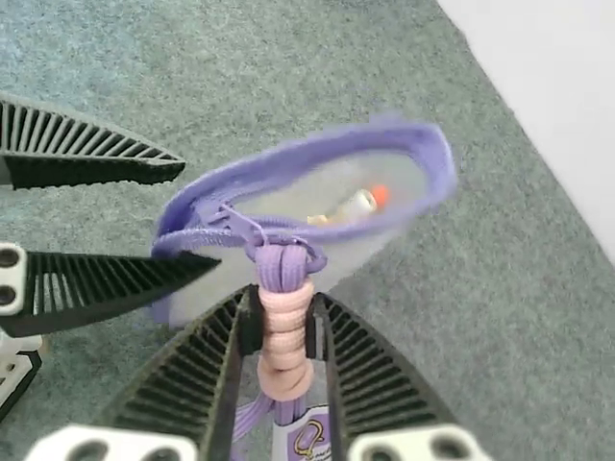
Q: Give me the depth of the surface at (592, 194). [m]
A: Approximately 0.459 m
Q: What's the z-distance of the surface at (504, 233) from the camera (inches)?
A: Approximately 17.3 in
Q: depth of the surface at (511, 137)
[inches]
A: Approximately 19.0 in
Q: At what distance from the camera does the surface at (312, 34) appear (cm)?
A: Approximately 45.0 cm
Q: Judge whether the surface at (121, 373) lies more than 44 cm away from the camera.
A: No
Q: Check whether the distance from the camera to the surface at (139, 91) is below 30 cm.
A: No
